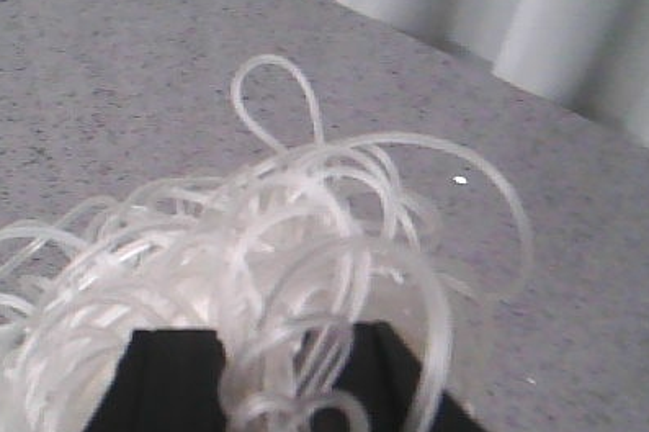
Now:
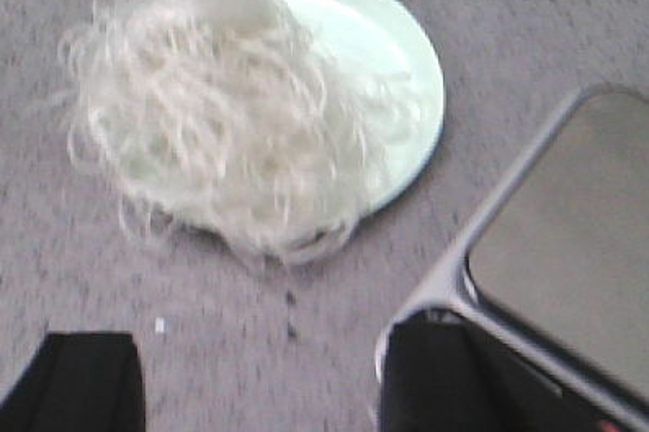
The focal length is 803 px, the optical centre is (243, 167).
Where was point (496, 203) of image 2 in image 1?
out of view
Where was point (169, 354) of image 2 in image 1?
out of view
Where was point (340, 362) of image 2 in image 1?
out of view
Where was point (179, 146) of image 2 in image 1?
out of view
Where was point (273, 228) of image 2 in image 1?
out of view
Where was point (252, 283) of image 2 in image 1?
out of view
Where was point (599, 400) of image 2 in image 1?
out of view
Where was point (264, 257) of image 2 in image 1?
out of view
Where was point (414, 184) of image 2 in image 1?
out of view
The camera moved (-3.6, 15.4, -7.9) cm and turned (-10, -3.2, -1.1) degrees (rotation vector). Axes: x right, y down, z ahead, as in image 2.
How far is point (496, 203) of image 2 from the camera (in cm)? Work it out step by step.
Same point in image 1: out of view, so can't triangulate
Estimated depth: about 37.0 cm
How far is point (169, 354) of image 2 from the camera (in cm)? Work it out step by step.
Same point in image 1: out of view, so can't triangulate
Estimated depth: about 36.5 cm
